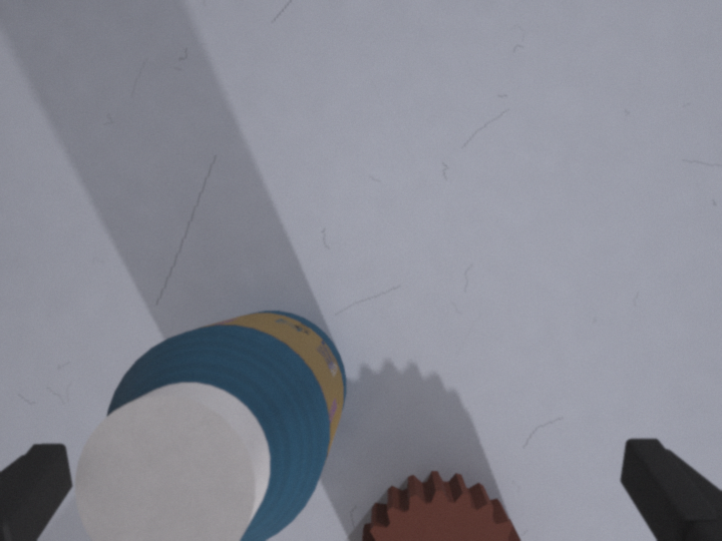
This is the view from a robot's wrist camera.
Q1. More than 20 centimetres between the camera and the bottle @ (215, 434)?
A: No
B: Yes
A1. A

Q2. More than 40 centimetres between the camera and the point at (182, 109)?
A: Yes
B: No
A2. B

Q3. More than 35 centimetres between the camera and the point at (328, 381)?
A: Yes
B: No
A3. B

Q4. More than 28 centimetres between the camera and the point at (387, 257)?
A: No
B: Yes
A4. A

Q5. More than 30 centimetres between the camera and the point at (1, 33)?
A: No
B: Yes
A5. A

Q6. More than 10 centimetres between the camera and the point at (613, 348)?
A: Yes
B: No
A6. A

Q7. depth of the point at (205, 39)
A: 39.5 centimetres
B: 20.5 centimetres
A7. B

